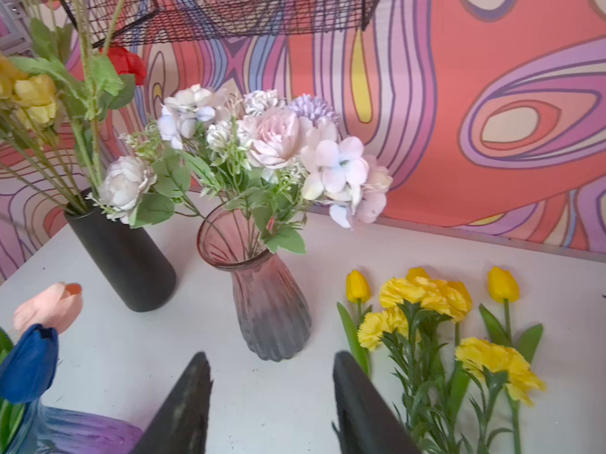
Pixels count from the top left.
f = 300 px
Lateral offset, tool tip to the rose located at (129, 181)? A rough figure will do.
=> 6 in to the left.
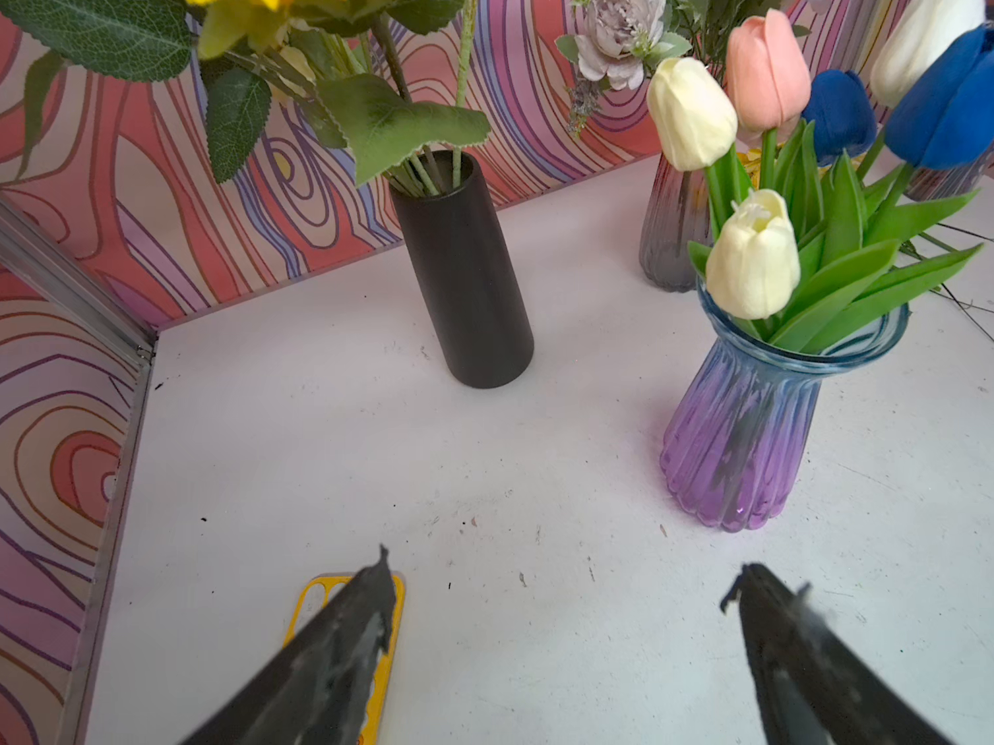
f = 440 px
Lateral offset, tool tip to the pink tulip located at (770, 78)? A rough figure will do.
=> 4 in to the right.
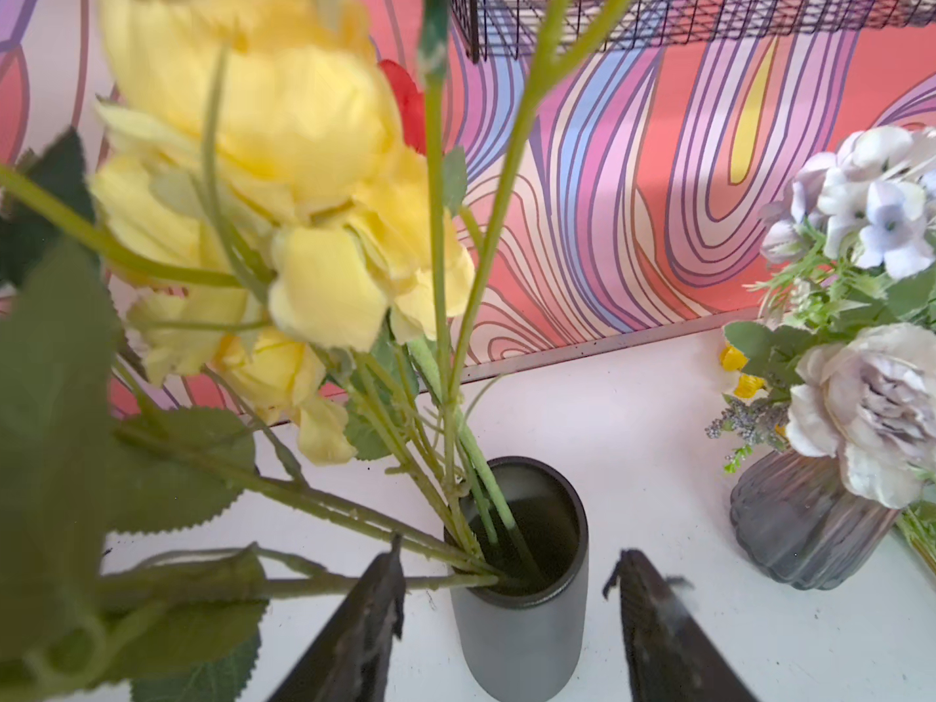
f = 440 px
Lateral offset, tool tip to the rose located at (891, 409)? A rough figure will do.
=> 6 in to the right.
